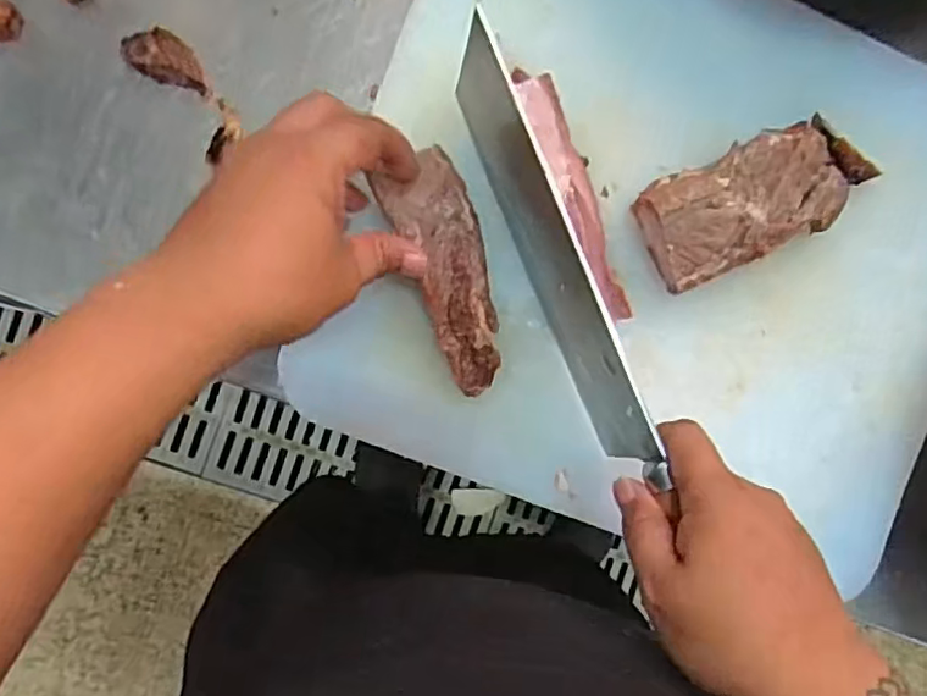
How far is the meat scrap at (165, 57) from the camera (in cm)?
42.7
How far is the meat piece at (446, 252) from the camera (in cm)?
42.0
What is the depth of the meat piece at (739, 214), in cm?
43.7
